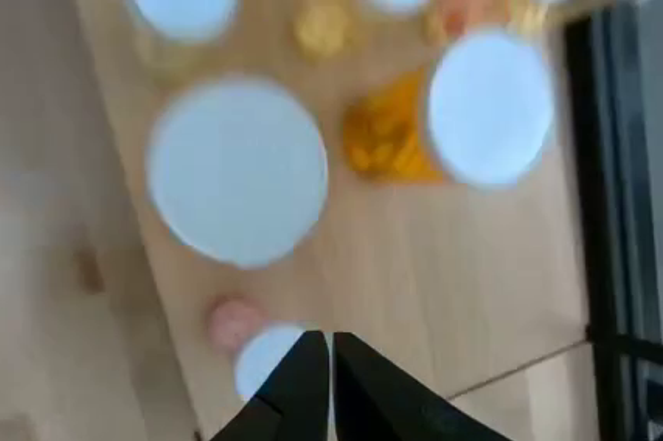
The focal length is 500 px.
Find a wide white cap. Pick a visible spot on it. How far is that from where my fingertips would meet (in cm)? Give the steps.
Where the fingertips would meet: pixel (342, 360), depth ≈ 10.9 cm
Wide white cap: pixel (236, 146), depth ≈ 12.2 cm
Forward = object depth - fingertip depth = 12.2 - 10.9 = 1.3 cm
Right of the fingertips ≈ -2.5 cm
Down from the fingertips ≈ -5.0 cm
Straight-line distance = sqrt(forward^2 + right^2 + down^2) = sqrt(1.3^2 + (-2.5)^2 + (-5.0)^2) = 5.7 cm
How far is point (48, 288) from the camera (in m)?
0.216
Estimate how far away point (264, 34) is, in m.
0.186
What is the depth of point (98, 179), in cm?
21.6
